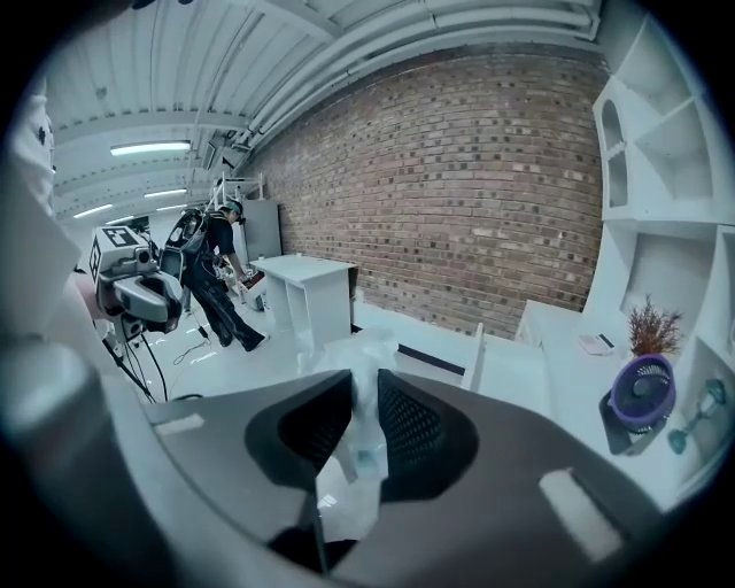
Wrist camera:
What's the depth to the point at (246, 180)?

215.4 centimetres

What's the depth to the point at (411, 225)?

122.7 centimetres

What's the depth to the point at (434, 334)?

133.8 centimetres

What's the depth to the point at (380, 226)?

138.9 centimetres

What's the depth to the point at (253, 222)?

197.6 centimetres

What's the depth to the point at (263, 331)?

182.0 centimetres

